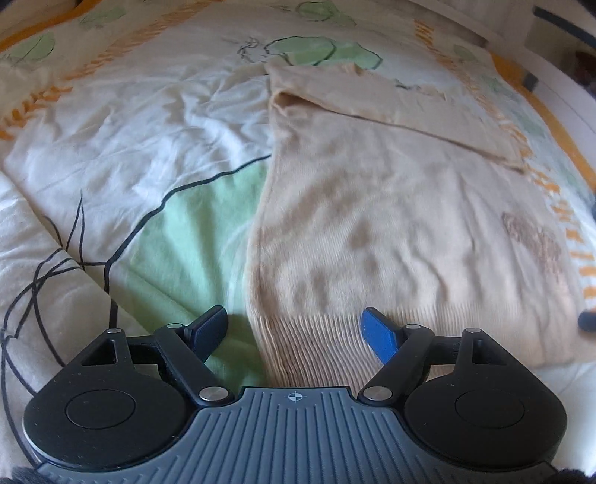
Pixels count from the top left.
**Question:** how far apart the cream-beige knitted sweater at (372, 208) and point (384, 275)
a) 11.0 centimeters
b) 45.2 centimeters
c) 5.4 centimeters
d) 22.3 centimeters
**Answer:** c)

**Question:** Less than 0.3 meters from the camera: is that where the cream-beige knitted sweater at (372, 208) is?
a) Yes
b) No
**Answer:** a)

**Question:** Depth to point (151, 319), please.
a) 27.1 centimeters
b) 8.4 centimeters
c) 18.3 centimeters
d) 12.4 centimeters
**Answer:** d)

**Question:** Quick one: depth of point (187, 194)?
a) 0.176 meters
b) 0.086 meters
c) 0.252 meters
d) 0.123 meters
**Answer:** a)

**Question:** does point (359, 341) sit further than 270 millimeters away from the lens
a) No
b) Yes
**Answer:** a)

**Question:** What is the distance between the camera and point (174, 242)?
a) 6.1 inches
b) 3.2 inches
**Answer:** a)

